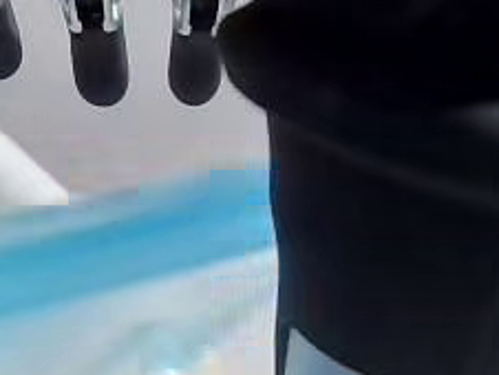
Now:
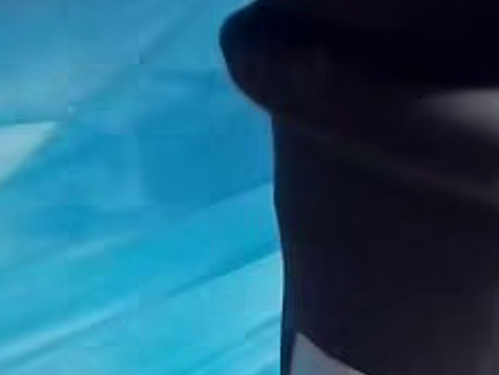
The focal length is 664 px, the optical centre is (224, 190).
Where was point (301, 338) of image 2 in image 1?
on the gripper
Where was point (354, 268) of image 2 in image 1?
on the gripper
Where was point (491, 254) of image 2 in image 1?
on the gripper
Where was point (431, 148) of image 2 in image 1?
on the gripper
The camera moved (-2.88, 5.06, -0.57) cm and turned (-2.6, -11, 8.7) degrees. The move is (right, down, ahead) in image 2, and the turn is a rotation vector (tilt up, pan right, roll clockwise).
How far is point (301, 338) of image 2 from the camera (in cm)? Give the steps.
Match in image 1: it moves with the camera, so can't triangulate
Depth by eye ≈ 8.1 cm
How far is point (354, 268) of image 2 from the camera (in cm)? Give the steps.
Match in image 1: it moves with the camera, so can't triangulate
Depth by eye ≈ 7.4 cm
